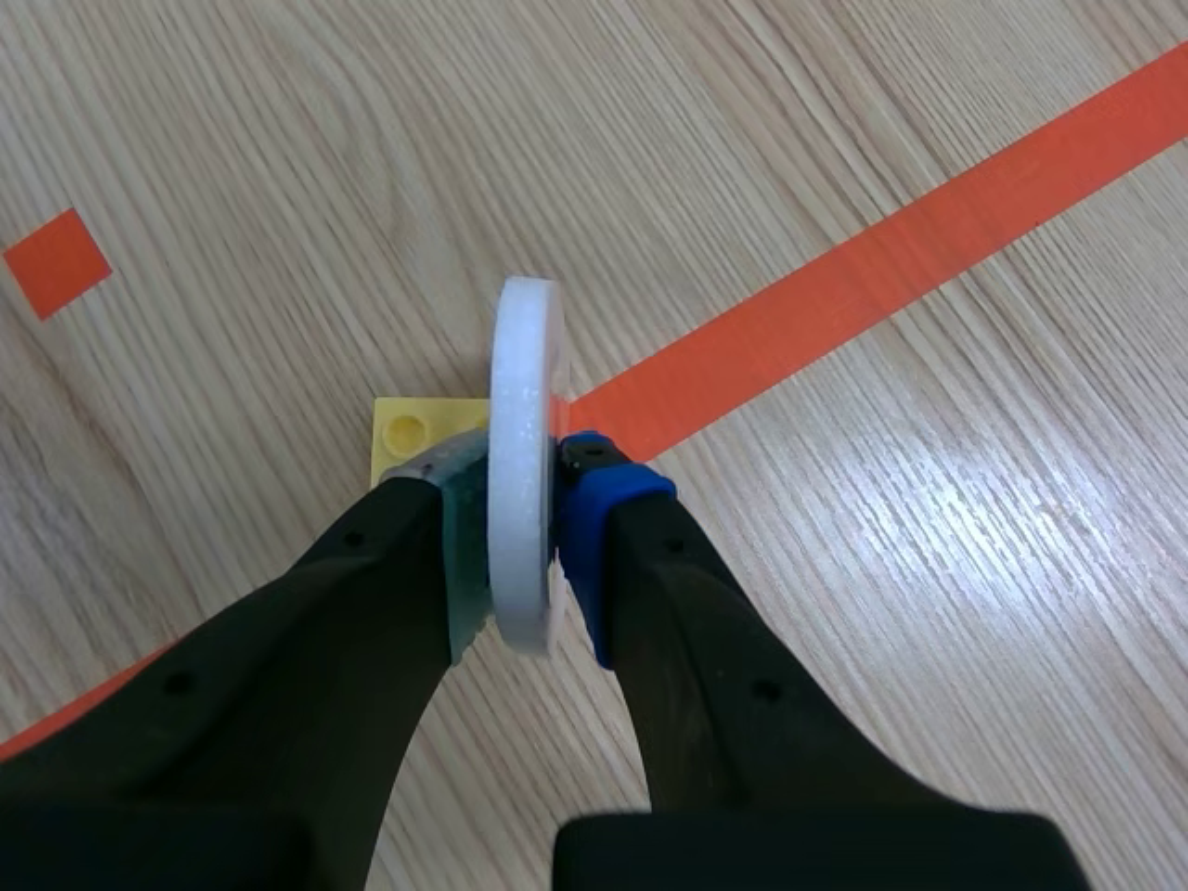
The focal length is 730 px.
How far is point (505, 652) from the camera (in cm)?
15.7
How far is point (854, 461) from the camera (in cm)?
16.1
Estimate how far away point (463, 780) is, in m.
0.153
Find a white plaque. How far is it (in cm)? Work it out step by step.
Position in the image: (524, 372)
Endpoints: (525, 652), (529, 279)
Apparent span = sqrt((529 - 525)^2 + (652 - 279)^2) = 373 px
Real span: about 5.3 cm
Distance = focal length * real span / apparent span = 730 * 5.3 / 373 = 10.4 cm
